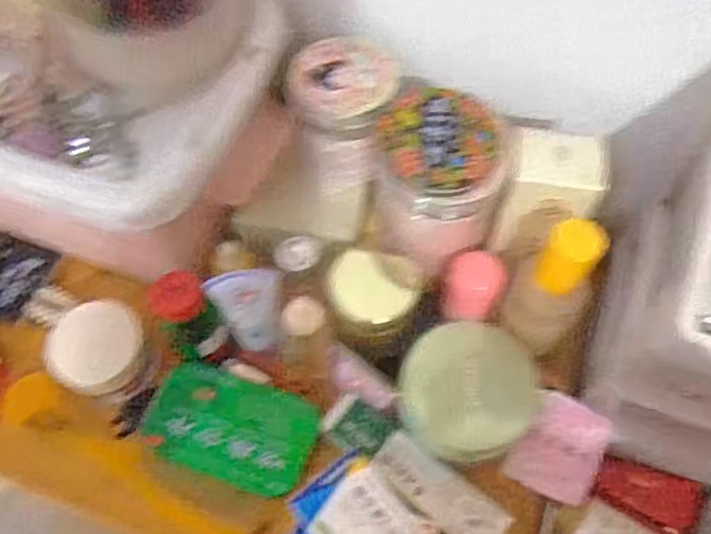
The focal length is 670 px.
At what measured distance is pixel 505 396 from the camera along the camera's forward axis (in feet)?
1.457

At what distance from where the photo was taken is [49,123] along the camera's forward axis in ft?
1.304

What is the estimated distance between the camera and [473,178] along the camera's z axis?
1.237 ft

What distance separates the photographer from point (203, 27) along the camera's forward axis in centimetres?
41.6

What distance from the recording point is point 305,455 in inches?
17.47

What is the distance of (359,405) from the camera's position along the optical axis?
0.461 m

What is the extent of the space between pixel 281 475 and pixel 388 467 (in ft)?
0.229

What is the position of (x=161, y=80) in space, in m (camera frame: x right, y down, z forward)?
(-0.120, -0.114, 0.412)

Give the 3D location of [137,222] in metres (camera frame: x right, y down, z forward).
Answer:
(-0.126, -0.025, 0.389)

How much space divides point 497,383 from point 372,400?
0.085m

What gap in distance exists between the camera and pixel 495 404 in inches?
17.51

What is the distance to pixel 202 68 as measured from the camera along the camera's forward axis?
41.4 centimetres

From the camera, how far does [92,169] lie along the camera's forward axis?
1.270 ft

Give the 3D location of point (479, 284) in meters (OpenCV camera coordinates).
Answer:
(0.082, 0.012, 0.443)

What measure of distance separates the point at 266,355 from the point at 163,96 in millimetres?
185

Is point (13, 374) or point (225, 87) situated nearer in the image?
point (225, 87)

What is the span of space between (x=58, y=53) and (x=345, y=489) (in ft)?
1.060

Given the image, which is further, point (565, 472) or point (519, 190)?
point (565, 472)

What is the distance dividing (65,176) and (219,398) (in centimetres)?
17.4

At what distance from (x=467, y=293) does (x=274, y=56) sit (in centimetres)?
19.8

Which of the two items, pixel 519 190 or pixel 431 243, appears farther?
pixel 431 243
